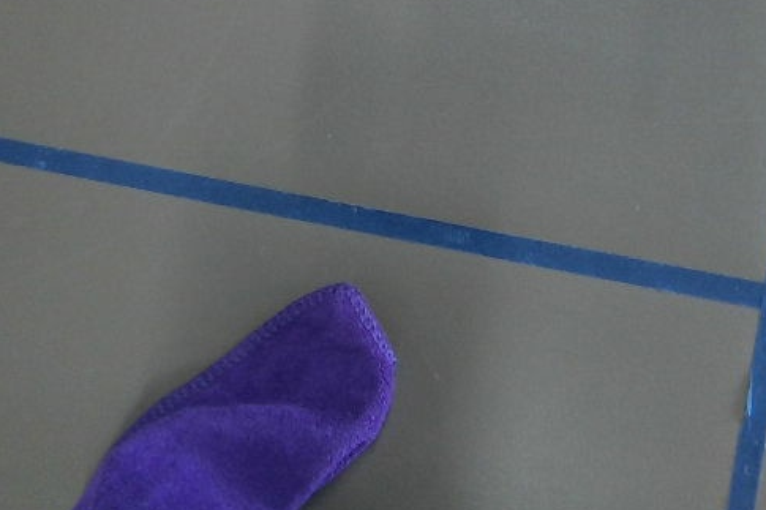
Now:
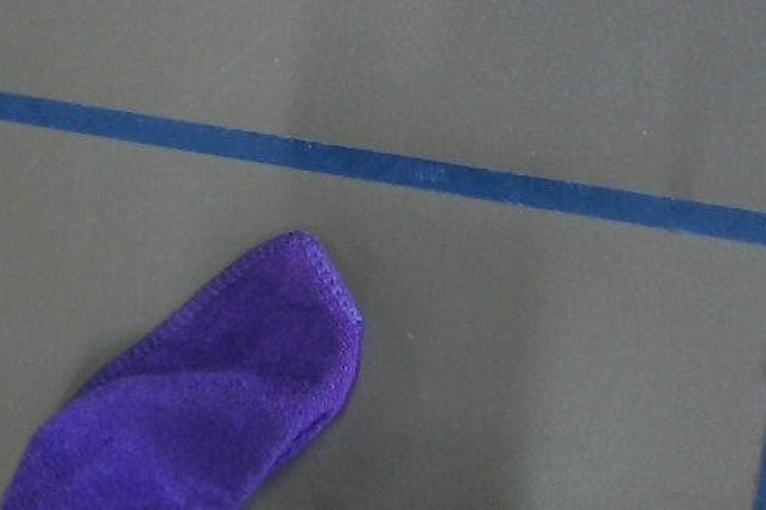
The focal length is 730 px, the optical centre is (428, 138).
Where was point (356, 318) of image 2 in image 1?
[392, 359]
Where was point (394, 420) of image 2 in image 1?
[420, 449]
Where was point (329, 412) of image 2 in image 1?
[367, 440]
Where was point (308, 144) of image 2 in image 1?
[354, 208]
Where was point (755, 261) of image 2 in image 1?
[727, 317]
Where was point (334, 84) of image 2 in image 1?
[378, 157]
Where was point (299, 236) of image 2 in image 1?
[344, 287]
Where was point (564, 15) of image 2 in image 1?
[574, 108]
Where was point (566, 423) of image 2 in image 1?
[568, 453]
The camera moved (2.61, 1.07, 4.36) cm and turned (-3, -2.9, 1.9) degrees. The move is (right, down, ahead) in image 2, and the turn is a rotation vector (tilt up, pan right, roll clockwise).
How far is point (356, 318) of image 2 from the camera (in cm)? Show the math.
Match in image 1: (392, 359)
Lens distortion: small
Without the rotation = (392, 359) rotated by (3, 2.9, -1.9) degrees = (436, 318)
Shift in x = 436 - 356 = 80 px
Pixels from centre = 436 - 428 = 8 px
Depth = (focal length · move right - pixels from centre · move ahead) / shift = (730 · 2.61 - 8 · 4.36) / 80 = (1905.3 - 34.88) / 80 = 1870.42 / 80 = 23.4 cm
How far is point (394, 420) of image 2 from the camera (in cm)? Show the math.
Match in image 1: (420, 449)
Lens distortion: small
Without the rotation = (420, 449) rotated by (3, 2.9, -1.9) degrees = (466, 405)
Shift in x = 466 - 394 = 72 px
Pixels from centre = 466 - 428 = 38 px
Depth = (focal length · move right - pixels from centre · move ahead) / shift = (730 · 2.61 - 38 · 4.36) / 72 = (1905.3 - 165.68) / 72 = 1739.62 / 72 = 24.2 cm
